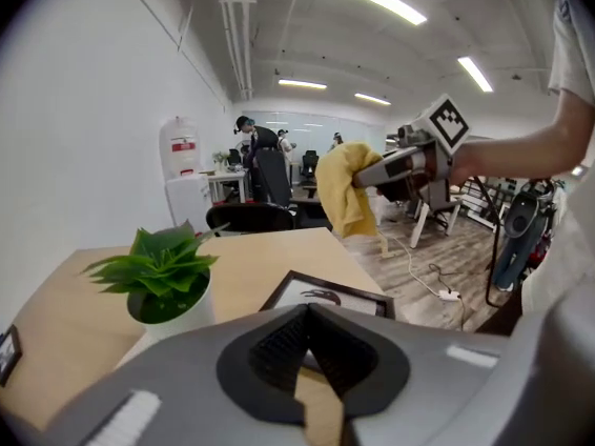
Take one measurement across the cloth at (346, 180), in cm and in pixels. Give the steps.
Physical size ≈ 14.7 cm
Edge pixels: (344, 238), (349, 142)
Size in the image = √((349 − 344)² + (238 − 142)²) = 96 px
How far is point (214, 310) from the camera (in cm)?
22.2
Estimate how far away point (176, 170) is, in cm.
105.3
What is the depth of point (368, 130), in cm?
449.5
